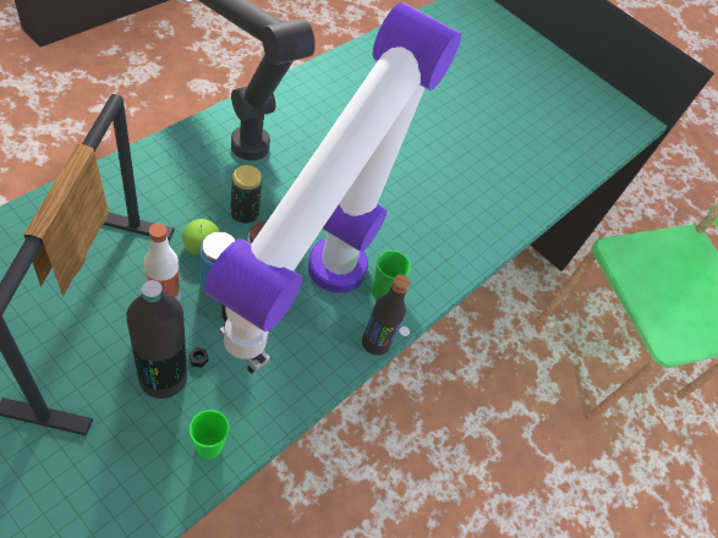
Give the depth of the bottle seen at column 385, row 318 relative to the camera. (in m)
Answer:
about 1.26 m
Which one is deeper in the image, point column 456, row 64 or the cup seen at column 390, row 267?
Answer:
point column 456, row 64
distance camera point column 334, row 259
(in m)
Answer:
about 1.40 m
